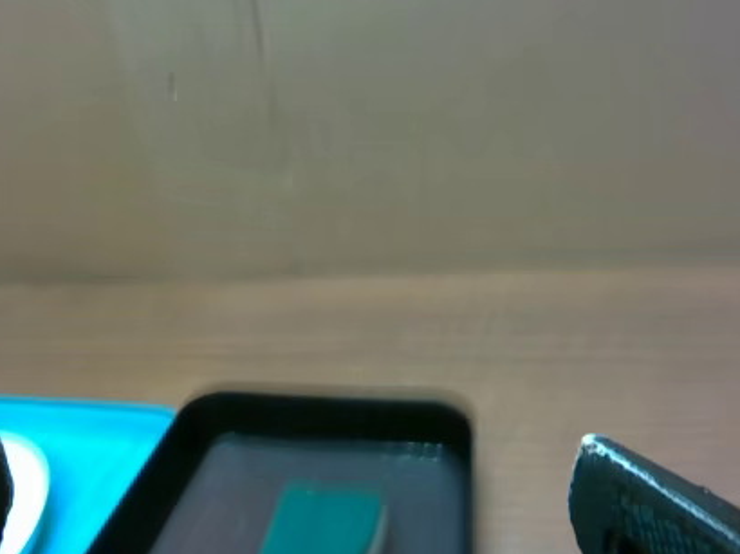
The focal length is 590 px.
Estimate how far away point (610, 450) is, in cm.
8.5
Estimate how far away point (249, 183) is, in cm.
63.7
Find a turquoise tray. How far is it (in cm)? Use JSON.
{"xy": [98, 435], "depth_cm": 43.8}
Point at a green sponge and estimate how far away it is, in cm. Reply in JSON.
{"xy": [325, 531], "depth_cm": 28.7}
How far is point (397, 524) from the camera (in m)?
0.317
